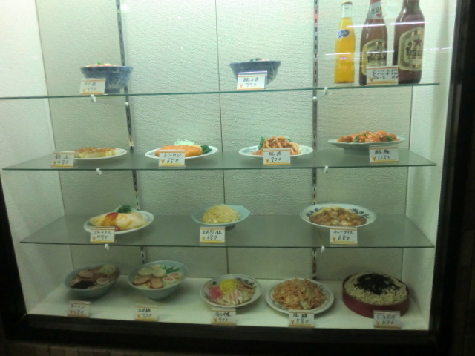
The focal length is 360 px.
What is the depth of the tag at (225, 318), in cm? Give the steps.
Endpoints: (211, 317), (236, 317)
True size ~ 7.2 cm
Size in pixels = 236 - 211 = 25 px
Distance from the camera = focal length * true size / size in pixels = 360 * 7.2 / 25 = 103.7 cm
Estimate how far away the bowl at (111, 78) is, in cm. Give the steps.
Endpoints: (80, 69), (131, 72)
True size ~ 15.4 cm
Size in pixels = sqrt((131 - 80)**2 + (72 - 69)**2) = 51 px
Distance from the camera = focal length * true size / size in pixels = 360 * 15.4 / 51 = 108.7 cm
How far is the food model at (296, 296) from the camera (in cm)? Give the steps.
Endpoints: (271, 296), (327, 297)
True size ~ 17.7 cm
Size in pixels = sqrt((327 - 271)**2 + (297 - 296)**2) = 56 px
Distance from the camera = focal length * true size / size in pixels = 360 * 17.7 / 56 = 113.8 cm
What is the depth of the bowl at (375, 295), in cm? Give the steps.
Endpoints: (342, 295), (409, 295)
True size ~ 21.4 cm
Size in pixels = 409 - 342 = 67 px
Distance from the camera = focal length * true size / size in pixels = 360 * 21.4 / 67 = 115.0 cm
